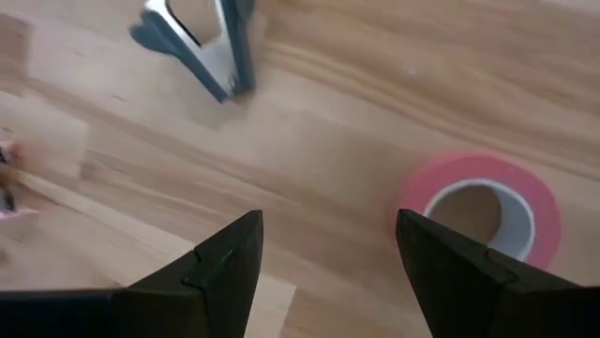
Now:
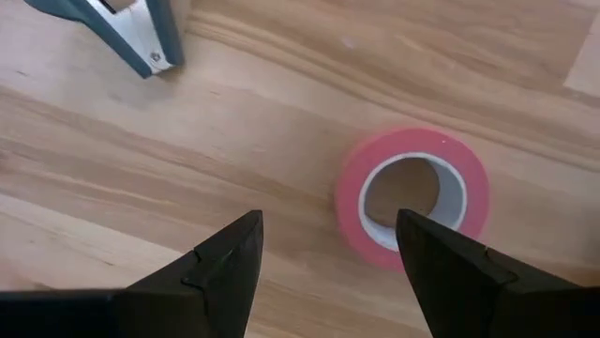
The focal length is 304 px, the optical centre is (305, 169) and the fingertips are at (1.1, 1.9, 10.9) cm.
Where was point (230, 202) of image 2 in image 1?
[288, 218]
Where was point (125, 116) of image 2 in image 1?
[201, 137]
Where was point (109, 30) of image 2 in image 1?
[195, 61]
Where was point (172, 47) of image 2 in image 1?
[247, 74]
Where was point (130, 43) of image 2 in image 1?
[212, 72]
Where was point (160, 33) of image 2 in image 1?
[238, 62]
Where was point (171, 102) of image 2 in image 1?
[242, 124]
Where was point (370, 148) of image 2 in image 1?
[433, 173]
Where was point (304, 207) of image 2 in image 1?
[360, 229]
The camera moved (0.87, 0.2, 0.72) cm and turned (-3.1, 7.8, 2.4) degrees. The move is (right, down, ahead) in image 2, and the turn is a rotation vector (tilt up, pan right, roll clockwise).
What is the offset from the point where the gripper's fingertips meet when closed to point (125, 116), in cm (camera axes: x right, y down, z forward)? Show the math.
In image 1: (201, 137)
Lens distortion: small
Without the rotation = (201, 137) rotated by (3.1, -7.8, -2.4) degrees = (150, 123)
Parallax in x = 150 − 125 = 25 px
Pixels from centre = 150 − 305 = -155 px
Depth = (focal length × move right − pixels from centre × move ahead) / parallax = (304 × 0.87 − (-155) × 0.72) / 25 = (264.48 − (-111.6)) / 25 = 376.08 / 25 = 15.0 cm
Right of the camera = (x − centre x) × depth / focal length = (125 − 305) × 15.0 / 304 = -8.9 cm
Down from the camera = (y − centre y) × depth / focal length = (116 − 169) × 15.0 / 304 = -2.6 cm
From the fingertips = (right, down, depth) − fingertips = (-8.9, -2.6, 15.0) − (1.1, 1.9, 10.9) = (-10.0, -4.5, 4.1) cm
Between the fingers? no
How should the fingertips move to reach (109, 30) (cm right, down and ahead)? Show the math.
In image 1: (195, 61)
Lens distortion: small, but there's too little parallax to triangulate reliably
Depth ≈ 11.8 cm
Right of the camera ≈ -7.8 cm
Down from the camera ≈ -5.5 cm
From the fingertips = (right, down, depth) − fingertips = (-7.8, -5.5, 11.8) − (1.1, 1.9, 10.9) = (-8.9, -7.4, 0.9) cm
Between the fingers? no
